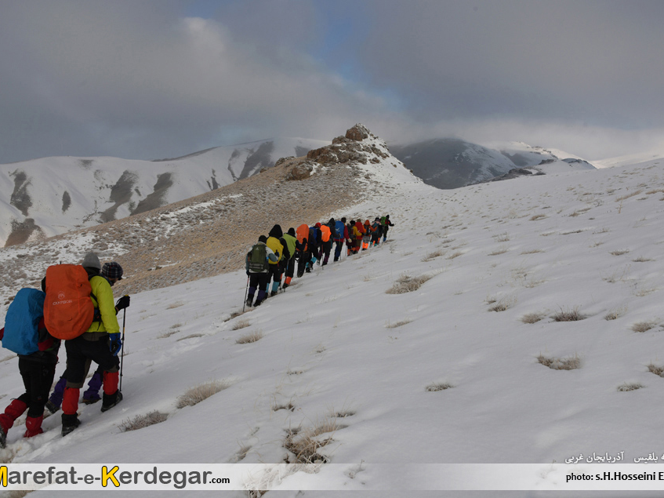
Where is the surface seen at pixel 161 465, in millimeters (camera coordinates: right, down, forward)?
(-1456, 1848, 2765)

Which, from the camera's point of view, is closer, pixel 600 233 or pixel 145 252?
pixel 600 233

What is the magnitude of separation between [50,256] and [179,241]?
10327mm

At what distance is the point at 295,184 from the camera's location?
140 feet

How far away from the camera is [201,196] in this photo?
137 feet

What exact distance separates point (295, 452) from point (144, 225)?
34.7m

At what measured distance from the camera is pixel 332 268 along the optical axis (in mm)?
12730

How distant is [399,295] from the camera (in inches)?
262

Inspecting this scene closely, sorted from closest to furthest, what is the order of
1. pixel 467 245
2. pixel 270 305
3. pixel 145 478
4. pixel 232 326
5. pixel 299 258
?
pixel 145 478, pixel 232 326, pixel 270 305, pixel 467 245, pixel 299 258

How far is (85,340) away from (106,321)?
401 mm

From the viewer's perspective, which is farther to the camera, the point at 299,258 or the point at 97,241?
the point at 97,241

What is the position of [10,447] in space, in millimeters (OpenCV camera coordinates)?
(-3764, 2318, 3750)

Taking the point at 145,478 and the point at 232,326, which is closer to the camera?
the point at 145,478

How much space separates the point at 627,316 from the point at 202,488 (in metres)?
4.64

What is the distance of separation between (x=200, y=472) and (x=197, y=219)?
3416cm

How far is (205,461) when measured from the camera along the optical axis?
8.90 ft

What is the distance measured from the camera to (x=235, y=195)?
40172 mm

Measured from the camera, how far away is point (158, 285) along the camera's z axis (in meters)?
19.1

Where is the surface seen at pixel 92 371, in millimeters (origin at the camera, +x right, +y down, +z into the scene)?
(-4556, 2322, 6130)

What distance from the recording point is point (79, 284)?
4.17 meters

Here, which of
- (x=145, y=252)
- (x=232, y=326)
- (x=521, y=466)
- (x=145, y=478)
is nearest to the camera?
(x=521, y=466)

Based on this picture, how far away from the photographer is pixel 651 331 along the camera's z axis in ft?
11.0

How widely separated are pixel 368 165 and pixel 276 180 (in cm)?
1439
